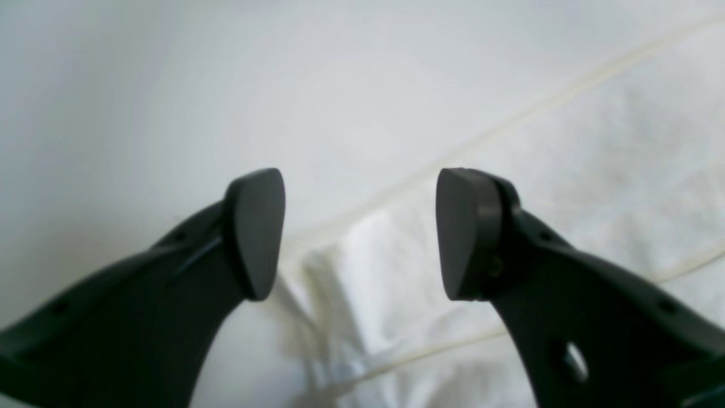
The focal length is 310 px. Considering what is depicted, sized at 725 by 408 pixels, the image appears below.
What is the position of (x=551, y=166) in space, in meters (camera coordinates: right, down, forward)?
(0.102, -0.022, 0.171)

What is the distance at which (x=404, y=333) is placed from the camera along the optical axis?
0.558ft

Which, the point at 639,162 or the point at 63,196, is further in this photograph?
the point at 63,196

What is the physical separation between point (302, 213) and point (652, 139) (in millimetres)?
199

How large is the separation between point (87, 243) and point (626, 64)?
0.354m

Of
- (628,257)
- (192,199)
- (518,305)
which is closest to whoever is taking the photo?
(518,305)

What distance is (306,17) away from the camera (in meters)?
0.201

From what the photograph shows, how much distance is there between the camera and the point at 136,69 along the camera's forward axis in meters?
0.218

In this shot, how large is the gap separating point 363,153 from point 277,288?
0.314 ft

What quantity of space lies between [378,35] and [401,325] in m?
0.175

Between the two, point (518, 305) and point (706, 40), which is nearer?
point (518, 305)

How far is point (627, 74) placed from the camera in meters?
0.169

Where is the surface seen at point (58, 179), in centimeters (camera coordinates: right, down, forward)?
(-22.3, -2.0, 21.8)

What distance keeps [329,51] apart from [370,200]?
10.0cm

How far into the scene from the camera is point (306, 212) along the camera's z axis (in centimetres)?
18.7

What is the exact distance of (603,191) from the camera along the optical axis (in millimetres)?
166

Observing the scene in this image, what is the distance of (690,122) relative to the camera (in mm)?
161

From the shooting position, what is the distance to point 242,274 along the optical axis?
8.4cm

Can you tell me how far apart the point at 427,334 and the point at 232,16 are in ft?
0.789

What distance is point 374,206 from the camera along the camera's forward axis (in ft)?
0.595

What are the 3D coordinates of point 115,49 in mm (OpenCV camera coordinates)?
(-186, -116, 223)

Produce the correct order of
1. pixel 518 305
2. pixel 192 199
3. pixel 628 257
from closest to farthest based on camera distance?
1. pixel 518 305
2. pixel 628 257
3. pixel 192 199

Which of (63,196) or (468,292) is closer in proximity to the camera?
(468,292)
